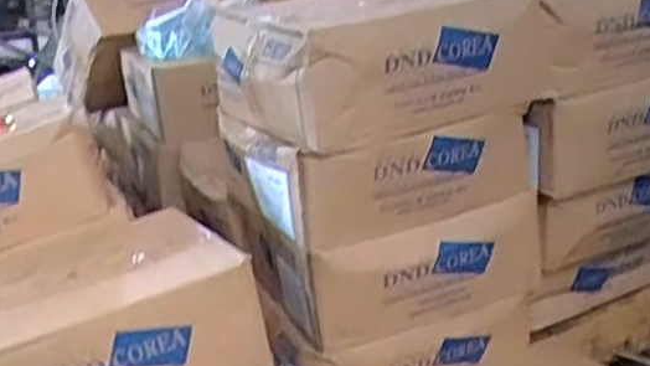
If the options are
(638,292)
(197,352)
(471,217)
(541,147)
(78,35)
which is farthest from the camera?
(78,35)

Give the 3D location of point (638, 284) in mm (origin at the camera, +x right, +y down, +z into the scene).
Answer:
(484, 157, 1314)

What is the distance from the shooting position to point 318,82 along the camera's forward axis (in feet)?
3.083

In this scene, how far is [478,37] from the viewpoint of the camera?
1.023 metres

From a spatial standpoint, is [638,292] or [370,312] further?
[638,292]

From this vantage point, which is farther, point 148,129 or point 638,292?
point 148,129

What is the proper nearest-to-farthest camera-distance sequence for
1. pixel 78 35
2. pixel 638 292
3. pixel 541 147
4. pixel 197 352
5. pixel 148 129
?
pixel 197 352, pixel 541 147, pixel 638 292, pixel 148 129, pixel 78 35

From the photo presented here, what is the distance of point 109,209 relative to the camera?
46.78 inches

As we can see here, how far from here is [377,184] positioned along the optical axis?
39.07 inches

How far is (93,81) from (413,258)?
104.9 centimetres

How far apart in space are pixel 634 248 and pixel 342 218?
20.52 inches

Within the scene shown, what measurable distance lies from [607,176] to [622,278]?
0.682 ft

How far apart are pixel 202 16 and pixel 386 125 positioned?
80.9cm

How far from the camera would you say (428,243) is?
1018mm

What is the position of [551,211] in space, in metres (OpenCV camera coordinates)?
(0.305, 0.038, 1.148)

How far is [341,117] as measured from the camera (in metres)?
0.972

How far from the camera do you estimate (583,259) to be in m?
1.225

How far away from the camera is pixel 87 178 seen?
1.156m

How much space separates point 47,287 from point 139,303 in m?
0.201

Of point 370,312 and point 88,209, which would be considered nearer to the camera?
point 370,312

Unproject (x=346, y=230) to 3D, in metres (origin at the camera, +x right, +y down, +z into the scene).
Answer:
(0.025, 0.055, 0.994)

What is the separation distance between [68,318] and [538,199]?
61.4 centimetres

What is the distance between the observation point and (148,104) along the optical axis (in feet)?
5.408
